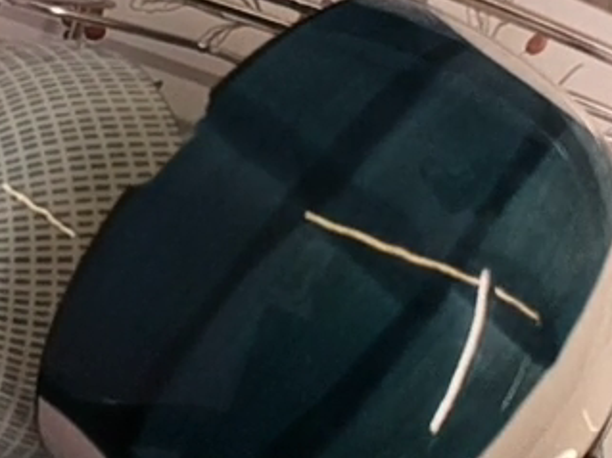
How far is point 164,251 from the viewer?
7.6cm

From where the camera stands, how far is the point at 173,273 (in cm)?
7.5

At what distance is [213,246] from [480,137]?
0.110ft

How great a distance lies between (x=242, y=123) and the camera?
0.251 ft

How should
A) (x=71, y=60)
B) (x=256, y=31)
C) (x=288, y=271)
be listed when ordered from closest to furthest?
(x=288, y=271), (x=71, y=60), (x=256, y=31)

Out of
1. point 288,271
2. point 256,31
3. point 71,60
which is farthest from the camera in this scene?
point 256,31

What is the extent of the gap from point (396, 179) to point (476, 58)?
0.075ft

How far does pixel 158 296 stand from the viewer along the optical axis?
0.246 feet

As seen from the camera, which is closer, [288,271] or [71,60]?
[288,271]

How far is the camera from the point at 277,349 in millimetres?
70

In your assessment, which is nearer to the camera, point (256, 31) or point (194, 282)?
point (194, 282)

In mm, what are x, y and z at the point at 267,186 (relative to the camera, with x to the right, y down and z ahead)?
(-4, -5, 74)

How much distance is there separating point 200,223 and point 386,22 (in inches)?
1.45

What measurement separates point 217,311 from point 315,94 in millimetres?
28

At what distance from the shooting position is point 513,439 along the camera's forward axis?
0.236ft

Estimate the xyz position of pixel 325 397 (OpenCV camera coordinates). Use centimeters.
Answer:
(0.2, 1.8, 6.9)

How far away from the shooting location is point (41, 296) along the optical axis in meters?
0.109

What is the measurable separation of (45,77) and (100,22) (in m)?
0.090

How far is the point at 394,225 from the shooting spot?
71 millimetres

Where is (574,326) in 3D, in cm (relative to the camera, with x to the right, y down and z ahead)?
(3.2, 1.2, 7.3)

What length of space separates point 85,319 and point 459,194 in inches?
1.88

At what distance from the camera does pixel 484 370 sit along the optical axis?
0.228 feet
